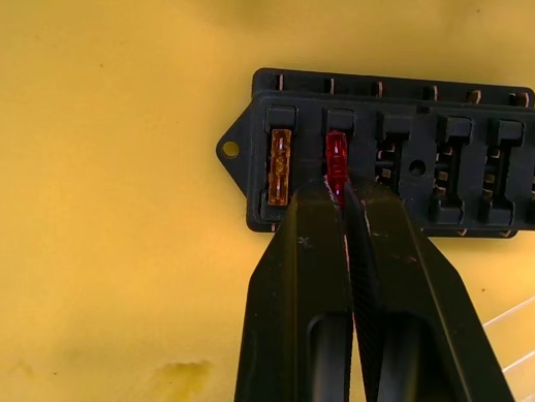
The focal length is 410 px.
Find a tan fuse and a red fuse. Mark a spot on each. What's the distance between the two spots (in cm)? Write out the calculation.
Tan fuse: pixel (281, 137), depth ≈ 9.9 cm
Red fuse: pixel (336, 138), depth ≈ 10.1 cm
Offset across the image ≈ 1.3 cm
Depth offset = 10.1 - 9.9 = 0.2 cm
Straight-line distance = √(offset across the image² + depth offset²) = √(1.3² + 0.2²) = 1.3 cm
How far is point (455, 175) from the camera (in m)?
0.11
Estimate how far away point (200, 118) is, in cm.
12.2
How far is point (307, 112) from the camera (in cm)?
10.1
